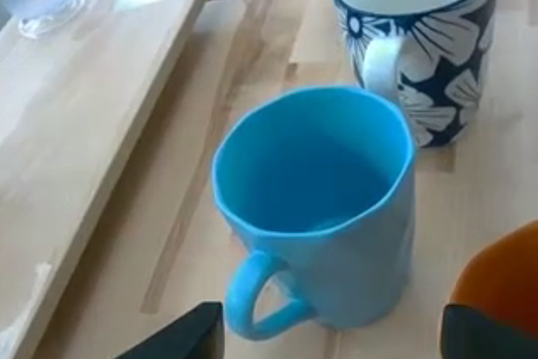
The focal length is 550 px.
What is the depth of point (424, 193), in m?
0.33
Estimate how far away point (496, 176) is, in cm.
32.3
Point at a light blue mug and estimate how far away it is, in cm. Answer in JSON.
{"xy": [320, 210], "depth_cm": 31.3}
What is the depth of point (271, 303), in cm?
31.2
